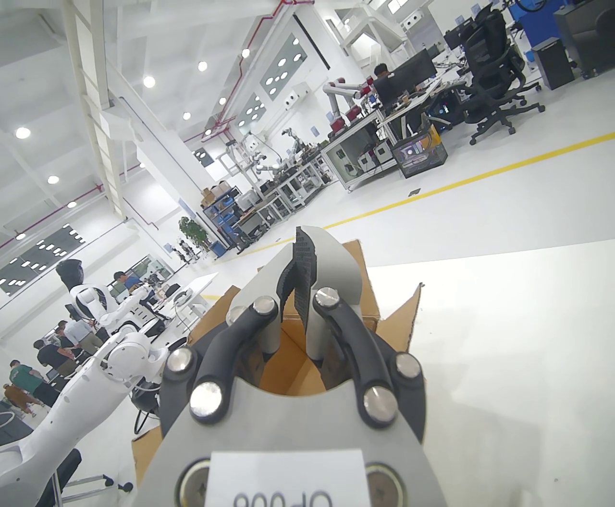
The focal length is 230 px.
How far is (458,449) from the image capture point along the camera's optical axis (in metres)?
0.279

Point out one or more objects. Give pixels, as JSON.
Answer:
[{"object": "box", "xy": [368, 287]}]

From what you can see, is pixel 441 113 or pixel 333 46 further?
pixel 333 46

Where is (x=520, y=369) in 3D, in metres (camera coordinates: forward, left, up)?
(0.299, -0.319, -0.173)

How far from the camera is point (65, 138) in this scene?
583.1cm

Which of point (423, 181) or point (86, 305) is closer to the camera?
point (86, 305)

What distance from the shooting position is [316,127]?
6.508 m

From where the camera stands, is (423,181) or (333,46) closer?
(423,181)

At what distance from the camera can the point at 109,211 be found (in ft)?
23.367

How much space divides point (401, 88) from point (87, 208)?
28.730ft

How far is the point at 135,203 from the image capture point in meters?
7.015

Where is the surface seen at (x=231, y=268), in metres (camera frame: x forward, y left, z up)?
(4.981, 1.400, -0.445)

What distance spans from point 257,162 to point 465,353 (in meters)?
6.885

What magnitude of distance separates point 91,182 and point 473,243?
9844mm

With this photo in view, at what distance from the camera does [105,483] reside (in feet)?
4.866

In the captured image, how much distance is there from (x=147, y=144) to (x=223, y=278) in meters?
4.222

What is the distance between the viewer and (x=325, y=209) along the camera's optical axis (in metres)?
4.235

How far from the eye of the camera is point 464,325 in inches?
15.93
